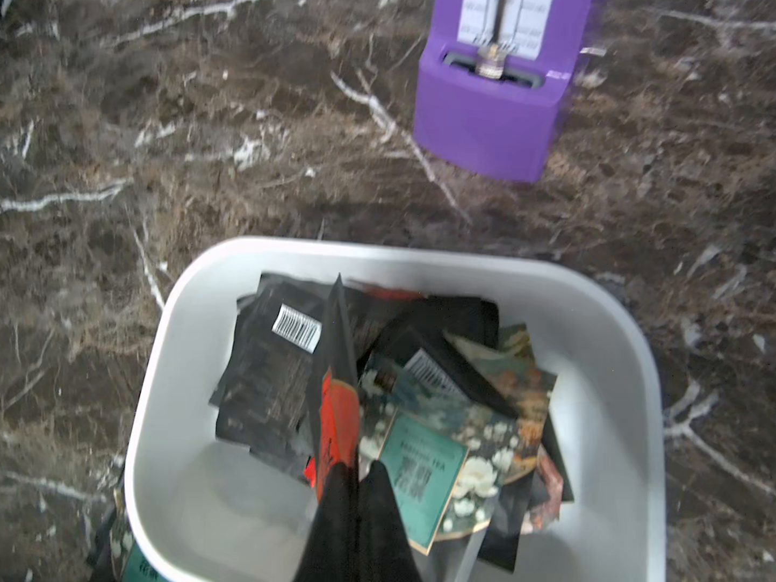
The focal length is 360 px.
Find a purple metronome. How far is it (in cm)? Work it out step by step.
Pixel: (494, 104)
Edges: (428, 33), (576, 62)
Apparent size = sqrt((576 - 428)**2 + (62 - 33)**2) = 151 px
True size ~ 7.7 cm
Distance = focal length * true size / apparent size = 360 * 7.7 / 151 = 18.4 cm
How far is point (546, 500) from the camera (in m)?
0.18
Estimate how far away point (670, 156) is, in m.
0.23
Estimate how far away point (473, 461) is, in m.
0.17
